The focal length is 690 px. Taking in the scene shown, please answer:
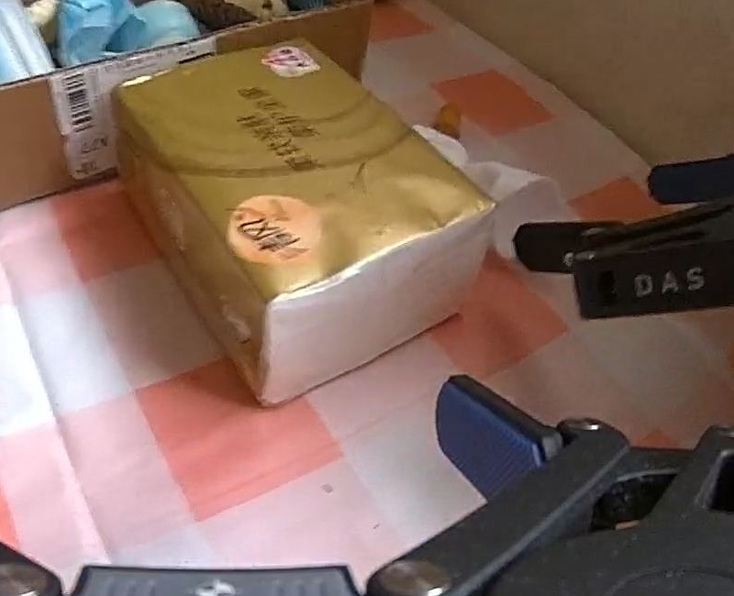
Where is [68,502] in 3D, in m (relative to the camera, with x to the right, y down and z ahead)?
(-0.095, 0.070, 0.204)

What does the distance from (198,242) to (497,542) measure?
17.8 cm

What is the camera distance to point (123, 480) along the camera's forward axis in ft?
0.70

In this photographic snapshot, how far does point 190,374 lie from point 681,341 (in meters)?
0.21

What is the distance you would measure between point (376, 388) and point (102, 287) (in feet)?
0.38

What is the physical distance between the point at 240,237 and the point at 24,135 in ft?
0.40

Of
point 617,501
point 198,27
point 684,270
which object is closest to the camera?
point 617,501

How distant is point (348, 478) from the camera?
0.748 ft

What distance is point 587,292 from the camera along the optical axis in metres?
0.20

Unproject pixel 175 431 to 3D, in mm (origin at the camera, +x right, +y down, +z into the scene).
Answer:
(-65, 47, 228)

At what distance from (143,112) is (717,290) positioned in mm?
210

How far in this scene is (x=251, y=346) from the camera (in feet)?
0.72

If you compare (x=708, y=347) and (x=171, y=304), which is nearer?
(x=171, y=304)

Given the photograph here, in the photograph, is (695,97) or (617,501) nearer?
(617,501)

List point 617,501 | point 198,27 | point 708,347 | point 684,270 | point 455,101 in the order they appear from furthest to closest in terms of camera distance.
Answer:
1. point 455,101
2. point 198,27
3. point 708,347
4. point 684,270
5. point 617,501

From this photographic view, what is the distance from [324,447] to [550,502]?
0.16 meters

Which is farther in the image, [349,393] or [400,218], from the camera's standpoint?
[349,393]

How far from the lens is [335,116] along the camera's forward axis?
0.26m

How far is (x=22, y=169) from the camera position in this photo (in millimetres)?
268

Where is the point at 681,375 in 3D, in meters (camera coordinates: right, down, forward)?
(0.137, 0.036, 0.274)

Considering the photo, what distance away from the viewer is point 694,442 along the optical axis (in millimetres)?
253

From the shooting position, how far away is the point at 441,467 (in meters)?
0.24

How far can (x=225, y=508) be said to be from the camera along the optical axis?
0.21 metres
